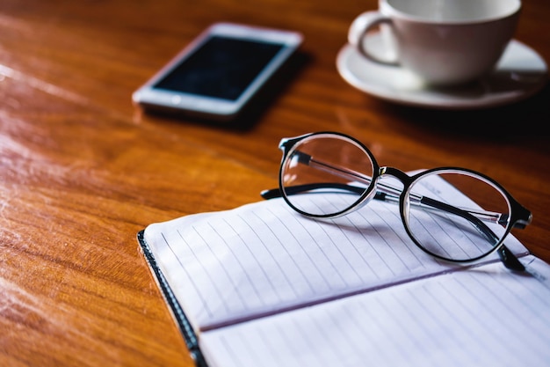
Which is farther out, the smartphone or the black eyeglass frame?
The smartphone

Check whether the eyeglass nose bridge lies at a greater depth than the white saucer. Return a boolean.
False

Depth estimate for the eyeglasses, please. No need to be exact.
~448 mm

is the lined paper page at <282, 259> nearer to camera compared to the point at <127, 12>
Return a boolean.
True

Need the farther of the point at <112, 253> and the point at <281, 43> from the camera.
The point at <281, 43>

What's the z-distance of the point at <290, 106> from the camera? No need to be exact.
~592 mm

